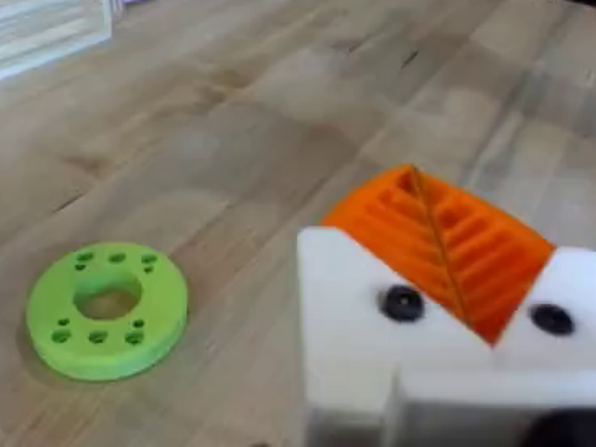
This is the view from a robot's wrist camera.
Grasp planning: width of the green round disc at <88, 348>, in millimetres? A rough figure will do. Tell me briefly. My estimate is 86 mm.
Which object has the greater depth, the green round disc at <88, 348> or the dark screw at <403, 299>? Tell me briefly. the green round disc
